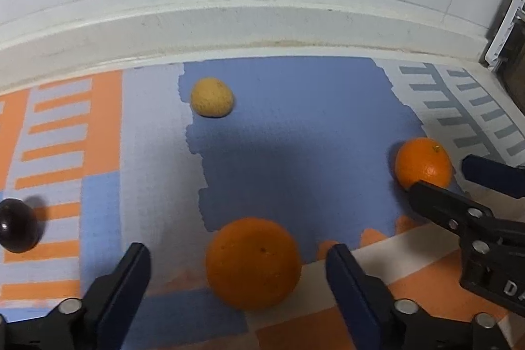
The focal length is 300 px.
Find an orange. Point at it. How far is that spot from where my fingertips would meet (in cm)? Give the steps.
Where the fingertips would meet: pixel (238, 247), depth ~ 13.1 cm
Orange: pixel (251, 261), depth ~ 11.0 cm
Forward = object depth - fingertip depth = 11.0 - 13.1 = -2.1 cm
Right of the fingertips ~ 0.5 cm
Down from the fingertips ~ 0.0 cm
Total distance = sqrt(forward**2 + right**2 + down**2) = sqrt((-2.1)**2 + 0.5**2 + 0.0**2) = 2.2 cm
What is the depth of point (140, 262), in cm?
10.1
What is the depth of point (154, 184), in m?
0.167
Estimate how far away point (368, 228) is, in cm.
16.0
